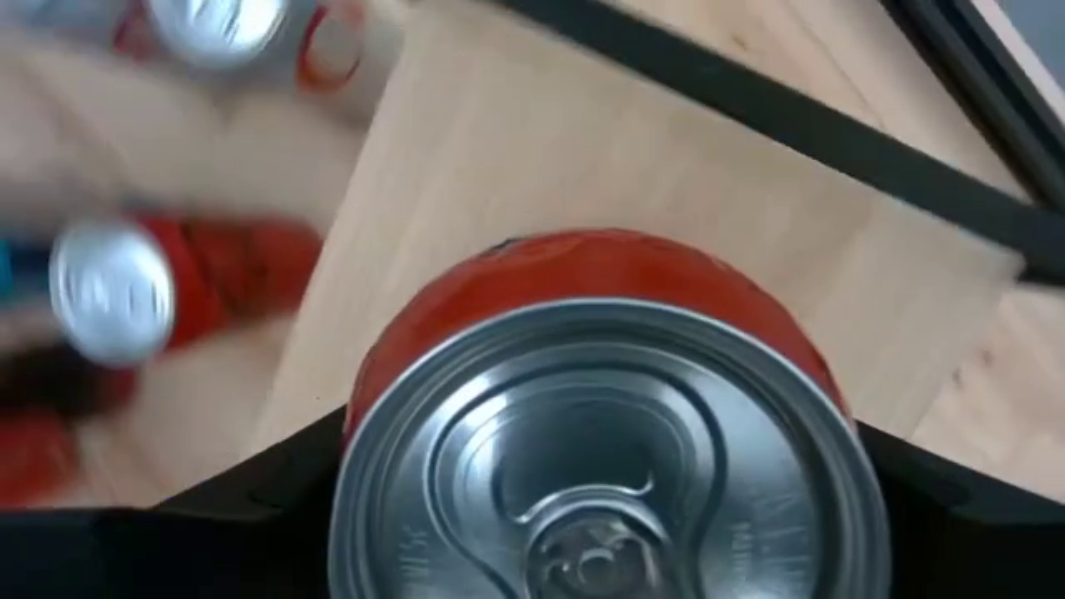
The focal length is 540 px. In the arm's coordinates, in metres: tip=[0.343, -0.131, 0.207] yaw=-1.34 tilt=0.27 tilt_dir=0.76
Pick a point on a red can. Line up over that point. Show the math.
Red can: pixel (614, 415)
Spot straight below the gripper: (579, 394)
Offset right in the image ~ 0.007 m
Offset up in the image ~ 0.011 m (measured in the arm's xy plane; from this camera angle, the point appears below the landing spot)
Image right, in the arm's axes = (cos(yaw), sin(yaw)) = (cos(-1.34), sin(-1.34)) = (0.229, -0.973)
Image up, in the arm's axes = (-sin(yaw), cos(yaw)) = (0.973, 0.229)
Move = offset right * image right + offset up * image up = 0.007 * (0.229, -0.973) + 0.011 * (0.973, 0.229) = (0.012, -0.004) m
New position = tip + move = (0.343, -0.131) + (0.012, -0.004) = (0.355, -0.135) m
Length of the move = sqrt(0.012**2 + (-0.004)**2) = 0.013 m
Lined up already (within 0.02 m)? 0.013 < 0.02, so yes
